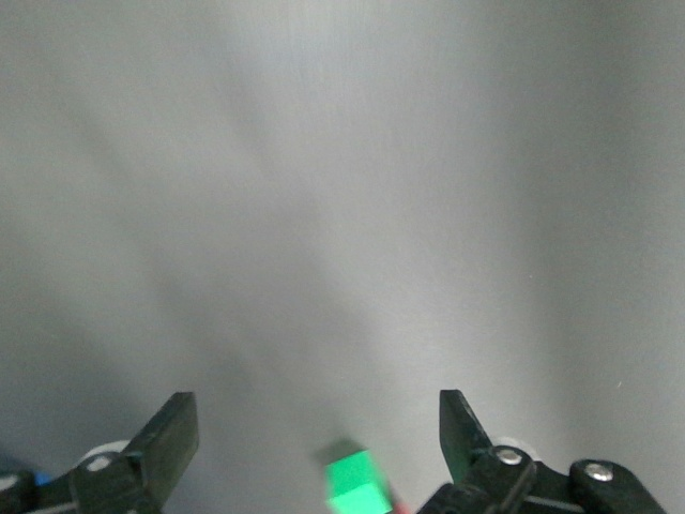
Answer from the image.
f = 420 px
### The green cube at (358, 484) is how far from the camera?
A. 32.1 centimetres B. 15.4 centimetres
A.

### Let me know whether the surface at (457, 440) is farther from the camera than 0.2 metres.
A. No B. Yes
A.

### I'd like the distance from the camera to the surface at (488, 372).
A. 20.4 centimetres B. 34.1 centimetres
B.

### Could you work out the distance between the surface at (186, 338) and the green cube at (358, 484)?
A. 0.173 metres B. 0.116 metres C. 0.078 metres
A.

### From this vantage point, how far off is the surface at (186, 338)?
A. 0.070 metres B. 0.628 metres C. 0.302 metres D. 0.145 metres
C.

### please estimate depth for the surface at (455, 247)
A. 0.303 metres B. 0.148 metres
A.

